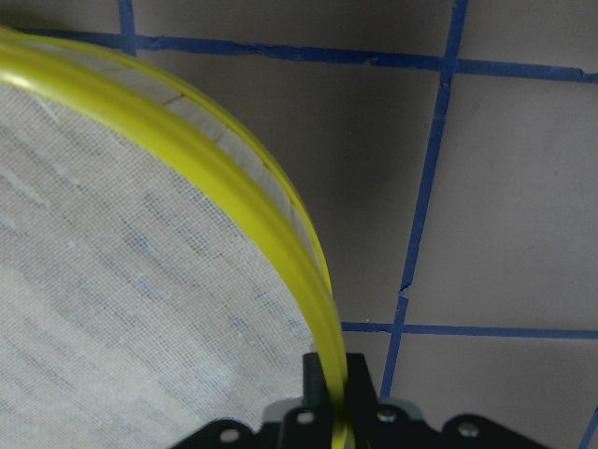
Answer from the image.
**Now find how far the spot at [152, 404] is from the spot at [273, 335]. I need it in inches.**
~2.4 inches.

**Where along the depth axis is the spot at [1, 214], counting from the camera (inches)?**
~5.7 inches.

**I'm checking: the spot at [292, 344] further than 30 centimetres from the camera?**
Nope.

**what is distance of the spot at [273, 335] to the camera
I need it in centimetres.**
~15.7 centimetres.

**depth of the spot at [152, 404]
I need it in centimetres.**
~17.5 centimetres.

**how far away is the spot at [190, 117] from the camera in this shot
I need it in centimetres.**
~11.7 centimetres.

